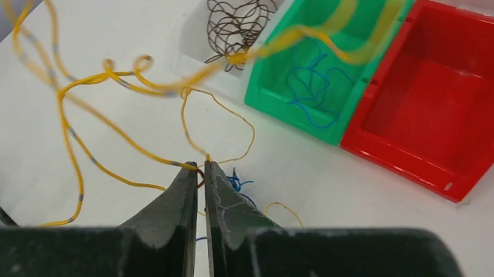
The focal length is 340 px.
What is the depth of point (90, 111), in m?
0.504
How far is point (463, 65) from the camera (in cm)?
38.9
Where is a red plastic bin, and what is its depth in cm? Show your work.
Pixel: (433, 120)
Opposite edges: (407, 178), (485, 16)
Apparent size = sqrt((485 - 407)^2 + (178 - 16)^2) = 180 px
True size ≈ 18.2 cm
Depth = focal length * true size / apparent size = 340 * 18.2 / 180 = 34.4 cm
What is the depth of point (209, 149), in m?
0.430
